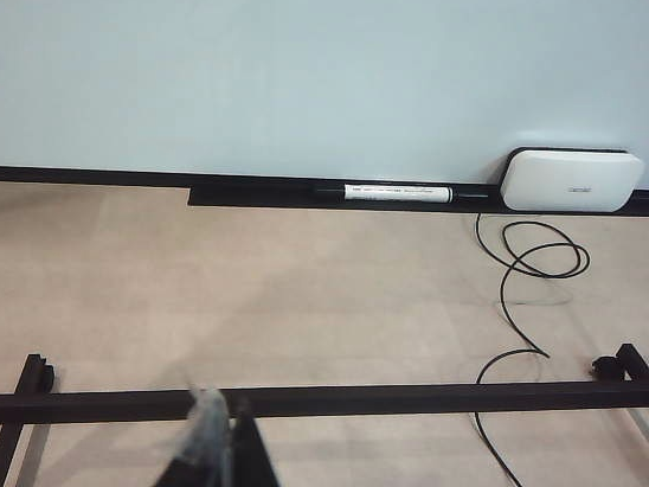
(1) How far ahead of the fingertips, along the gripper's axis, is the whiteboard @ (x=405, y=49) in inches? Tell me briefly.
Solution: About 15.8 inches.
(2) side-to-side offset of the whiteboard from fingertips
I need it in inches. Tell me briefly.
Solution: Approximately 4.4 inches right.
